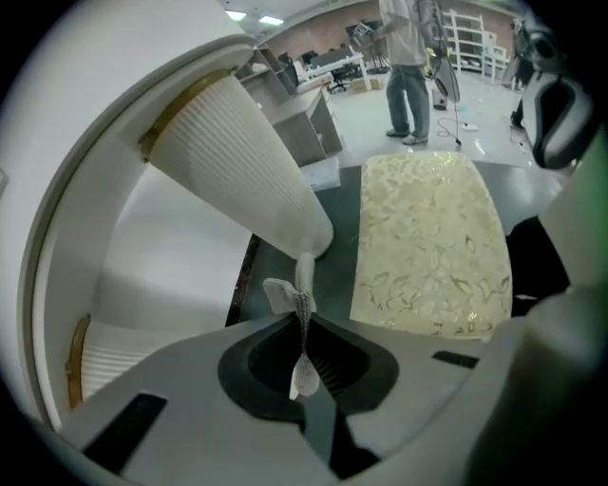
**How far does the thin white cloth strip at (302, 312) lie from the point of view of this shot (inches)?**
Depth: 3.8 inches.

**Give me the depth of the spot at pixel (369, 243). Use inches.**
Close to 8.2 inches.

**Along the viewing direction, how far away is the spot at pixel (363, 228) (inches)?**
Around 9.0 inches.

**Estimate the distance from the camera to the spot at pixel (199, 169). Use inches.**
Estimated at 9.1 inches.

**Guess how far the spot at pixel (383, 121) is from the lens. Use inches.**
Roughly 52.6 inches.

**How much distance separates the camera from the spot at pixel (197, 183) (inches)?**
Approximately 10.2 inches.

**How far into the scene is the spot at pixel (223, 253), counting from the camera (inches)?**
The spot at pixel (223, 253) sits about 28.9 inches away.

